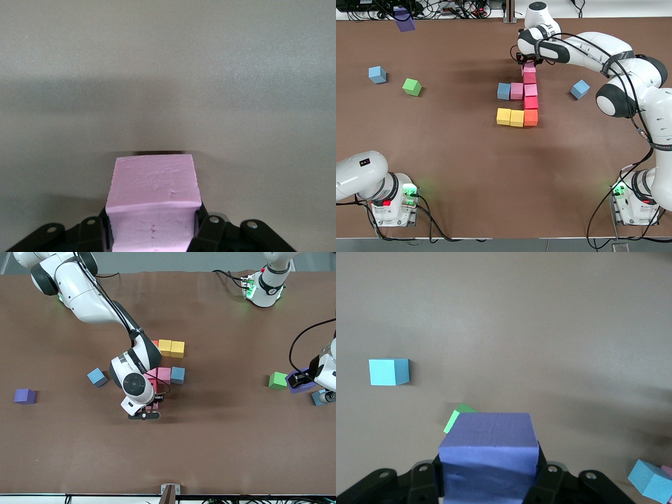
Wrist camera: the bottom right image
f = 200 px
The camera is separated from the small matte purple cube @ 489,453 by 11.4 centimeters.
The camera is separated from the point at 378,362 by 45.3 centimeters.
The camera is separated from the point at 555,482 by 10.0 centimeters.
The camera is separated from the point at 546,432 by 51.8 centimeters.
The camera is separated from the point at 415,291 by 48.3 centimeters.
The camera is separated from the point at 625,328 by 47.0 centimeters.
